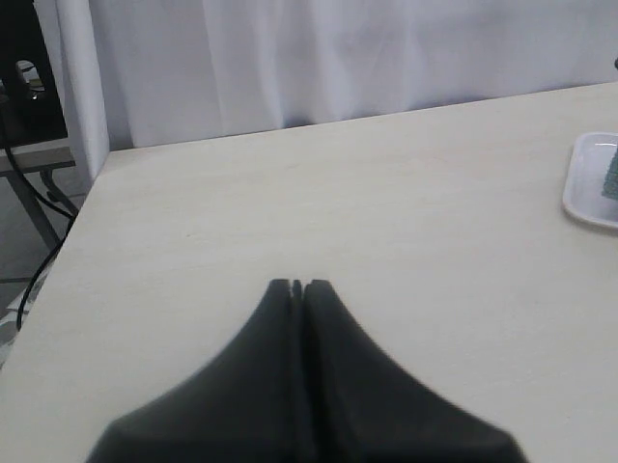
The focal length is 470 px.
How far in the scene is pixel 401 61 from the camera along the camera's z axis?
0.679m

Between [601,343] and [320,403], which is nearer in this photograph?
[320,403]

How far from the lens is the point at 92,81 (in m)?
0.591

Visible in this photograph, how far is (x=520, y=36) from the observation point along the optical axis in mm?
684

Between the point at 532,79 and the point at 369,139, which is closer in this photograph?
the point at 369,139

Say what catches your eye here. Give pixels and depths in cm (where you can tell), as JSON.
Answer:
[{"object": "grey metal stand", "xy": [34, 155], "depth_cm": 70.9}, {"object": "black cable", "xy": [43, 265]}]

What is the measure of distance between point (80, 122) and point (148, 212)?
6.70 inches

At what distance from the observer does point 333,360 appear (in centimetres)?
8.0

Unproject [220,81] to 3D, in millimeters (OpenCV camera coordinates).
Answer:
(-117, -175, 646)

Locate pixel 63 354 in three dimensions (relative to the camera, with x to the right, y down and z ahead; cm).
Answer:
(-19.0, 11.2, 37.3)

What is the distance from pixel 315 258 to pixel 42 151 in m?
0.495

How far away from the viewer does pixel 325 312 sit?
0.323ft

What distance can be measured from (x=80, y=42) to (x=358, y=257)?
0.415 metres

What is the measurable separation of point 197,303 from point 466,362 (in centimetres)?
22.0

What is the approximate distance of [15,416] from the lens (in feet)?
1.082

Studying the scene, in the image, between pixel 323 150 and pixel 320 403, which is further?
pixel 323 150

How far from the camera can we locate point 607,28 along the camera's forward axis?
69.4 cm

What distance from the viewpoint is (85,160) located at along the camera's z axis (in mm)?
631
